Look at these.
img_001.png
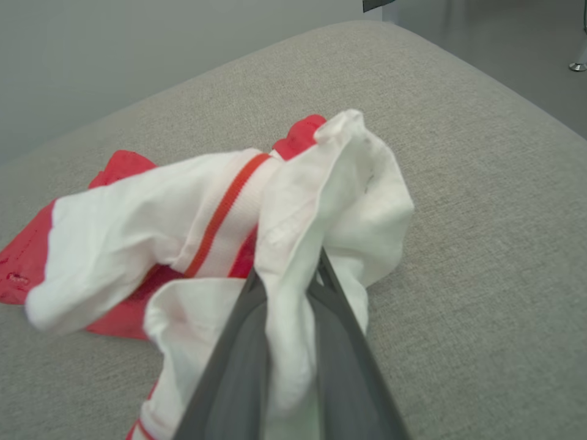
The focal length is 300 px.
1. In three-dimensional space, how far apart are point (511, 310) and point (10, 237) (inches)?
13.8 in
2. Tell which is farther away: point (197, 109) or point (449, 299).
Point (197, 109) sits farther back.
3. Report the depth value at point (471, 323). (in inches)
5.9 in or so.
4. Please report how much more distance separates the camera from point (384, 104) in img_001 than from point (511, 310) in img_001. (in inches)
My estimate is 4.1 in.
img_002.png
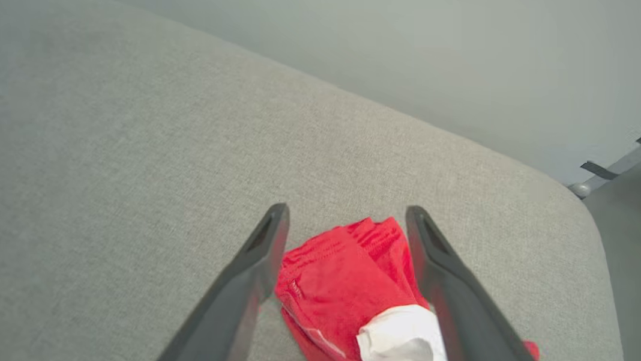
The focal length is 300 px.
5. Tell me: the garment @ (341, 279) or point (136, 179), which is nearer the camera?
Looks like the garment @ (341, 279).
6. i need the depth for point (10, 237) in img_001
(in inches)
It's roughly 9.1 in from the lens.
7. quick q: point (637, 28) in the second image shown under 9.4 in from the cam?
No.
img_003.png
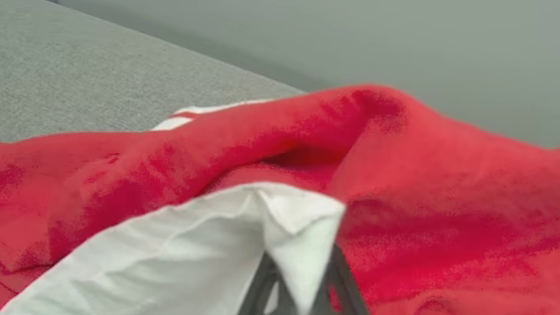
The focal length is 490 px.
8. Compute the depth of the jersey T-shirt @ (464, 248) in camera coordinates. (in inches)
Roughly 4.4 in.
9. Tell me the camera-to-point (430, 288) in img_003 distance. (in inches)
4.2 in from the camera.
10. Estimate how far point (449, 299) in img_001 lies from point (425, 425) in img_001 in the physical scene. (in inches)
Around 2.4 in.
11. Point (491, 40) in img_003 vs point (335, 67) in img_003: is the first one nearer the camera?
Yes.
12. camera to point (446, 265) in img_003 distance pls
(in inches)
Approximately 4.3 in.
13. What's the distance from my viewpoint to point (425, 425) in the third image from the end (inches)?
Maybe 5.1 in.
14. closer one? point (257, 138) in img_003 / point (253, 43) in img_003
Point (257, 138) in img_003 is nearer.
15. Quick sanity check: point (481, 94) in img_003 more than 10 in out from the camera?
Yes.
